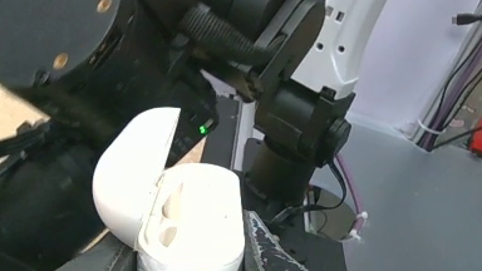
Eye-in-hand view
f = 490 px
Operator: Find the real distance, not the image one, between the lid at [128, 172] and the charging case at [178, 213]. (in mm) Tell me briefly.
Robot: ~16 mm
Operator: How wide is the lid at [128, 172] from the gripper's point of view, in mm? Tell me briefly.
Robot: 16 mm wide.
